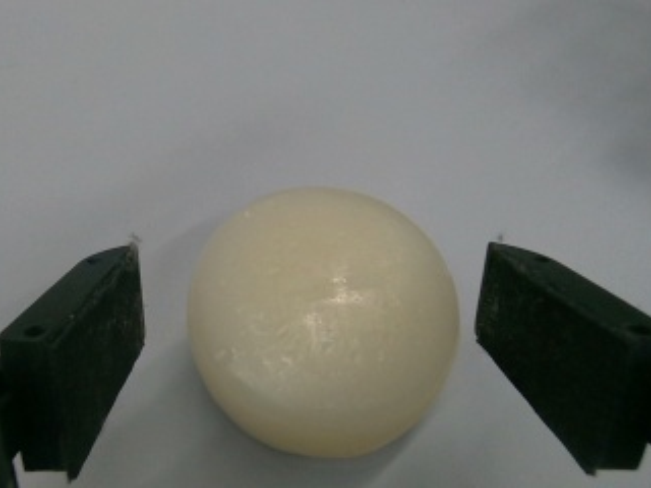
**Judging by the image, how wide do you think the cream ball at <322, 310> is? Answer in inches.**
About 2.5 in.

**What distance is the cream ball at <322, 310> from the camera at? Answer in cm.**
Its depth is about 9.8 cm.

